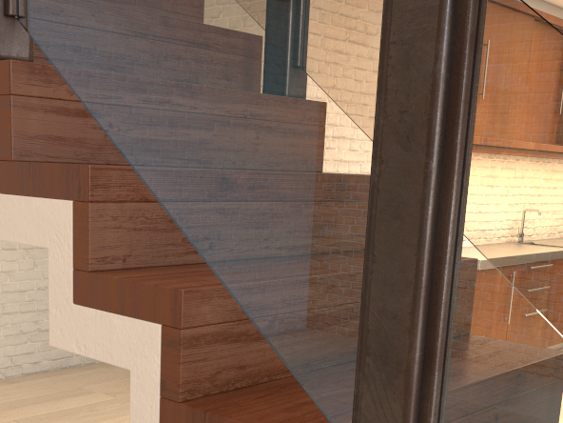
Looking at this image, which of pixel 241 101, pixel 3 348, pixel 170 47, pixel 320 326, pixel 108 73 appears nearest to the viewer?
pixel 320 326

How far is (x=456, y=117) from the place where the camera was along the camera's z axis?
1055 mm

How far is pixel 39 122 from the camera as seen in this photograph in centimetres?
169

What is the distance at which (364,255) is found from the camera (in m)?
1.14

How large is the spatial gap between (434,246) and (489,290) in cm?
9

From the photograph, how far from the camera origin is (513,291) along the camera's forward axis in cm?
102

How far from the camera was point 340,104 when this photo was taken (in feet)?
3.90

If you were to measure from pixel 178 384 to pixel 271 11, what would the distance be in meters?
0.59

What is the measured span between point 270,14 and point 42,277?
15.9 feet

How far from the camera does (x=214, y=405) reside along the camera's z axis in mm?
1340

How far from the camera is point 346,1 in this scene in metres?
1.18

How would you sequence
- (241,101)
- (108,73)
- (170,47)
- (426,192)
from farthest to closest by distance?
(108,73), (170,47), (241,101), (426,192)

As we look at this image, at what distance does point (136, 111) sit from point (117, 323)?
367 mm

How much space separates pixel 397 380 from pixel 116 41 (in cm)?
80

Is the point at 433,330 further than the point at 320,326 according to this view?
No

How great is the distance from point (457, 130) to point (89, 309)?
77cm

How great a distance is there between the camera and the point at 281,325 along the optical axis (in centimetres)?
126

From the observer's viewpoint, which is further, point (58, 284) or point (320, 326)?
point (58, 284)

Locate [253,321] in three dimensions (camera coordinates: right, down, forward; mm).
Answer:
(-44, 172, 1297)

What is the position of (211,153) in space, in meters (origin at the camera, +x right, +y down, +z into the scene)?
(-0.11, -0.09, 1.35)

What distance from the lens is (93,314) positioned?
149 cm

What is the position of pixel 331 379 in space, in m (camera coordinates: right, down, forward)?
(0.07, 0.24, 1.20)

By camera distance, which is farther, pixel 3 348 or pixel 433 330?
pixel 3 348
